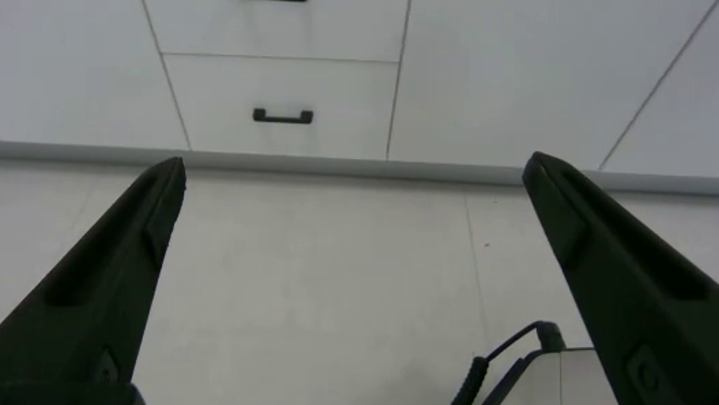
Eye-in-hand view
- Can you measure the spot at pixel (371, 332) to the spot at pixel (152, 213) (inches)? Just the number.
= 24.8
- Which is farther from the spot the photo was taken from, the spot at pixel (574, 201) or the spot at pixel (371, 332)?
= spot at pixel (371, 332)
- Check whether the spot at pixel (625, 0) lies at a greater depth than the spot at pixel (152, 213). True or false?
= True
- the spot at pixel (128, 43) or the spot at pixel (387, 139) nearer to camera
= spot at pixel (128, 43)
